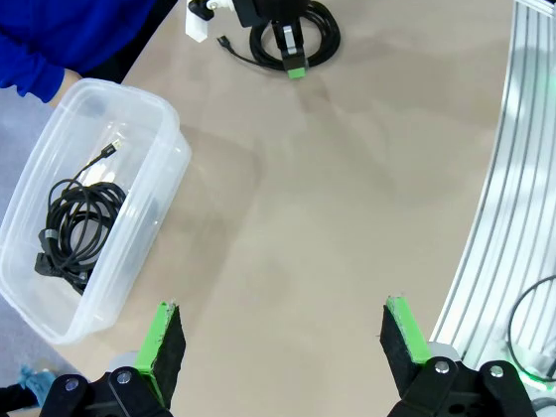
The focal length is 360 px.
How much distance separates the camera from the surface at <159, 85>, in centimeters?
Its depth is about 55.4 centimeters.
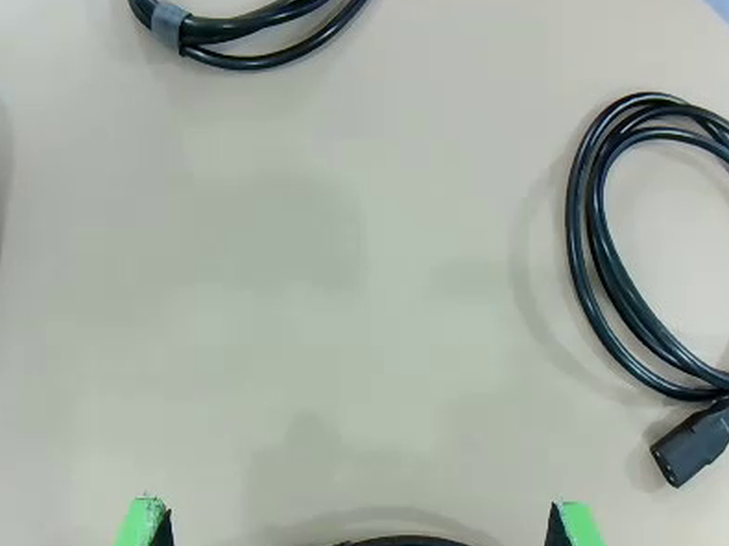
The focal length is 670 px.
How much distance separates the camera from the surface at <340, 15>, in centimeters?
Its depth is about 28.0 centimeters.
